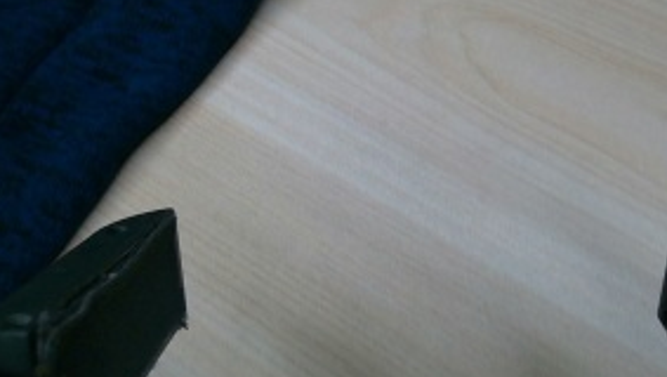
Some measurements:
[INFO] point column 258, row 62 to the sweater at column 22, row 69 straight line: 73 mm
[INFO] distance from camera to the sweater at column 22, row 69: 168 mm
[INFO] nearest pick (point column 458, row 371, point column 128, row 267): point column 128, row 267
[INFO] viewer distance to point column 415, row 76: 160 mm
